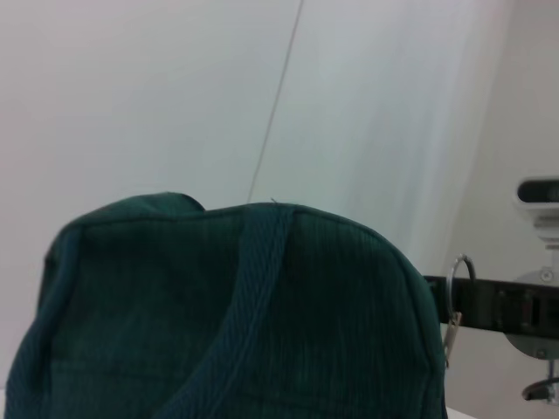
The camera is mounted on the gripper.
Q: Taking depth into account, what's the distance between the spot at (79,124) and the spot at (426,251)?
[1] 68.1 cm [2] 103.7 cm [3] 44.7 cm
A: 2
Q: Measure how far the spot at (159,32) and the spot at (494,258) are from each other.
[1] 117.1 cm [2] 69.1 cm
A: 1
Q: From the camera, how far is the spot at (159,32)?
[1] 51.3 cm [2] 98.6 cm [3] 26.7 cm
A: 1
Q: Is the spot at (79,124) more remote from the camera than the spot at (385,28)?
[1] No [2] Yes
A: 1
Q: How far apart are the spot at (311,106) and the spot at (353,103) in real space, point to point?
[1] 12.5 cm [2] 26.9 cm
A: 1
Q: Is the spot at (311,106) more remote from the camera than the spot at (494,258)?
[1] No [2] Yes
A: 1
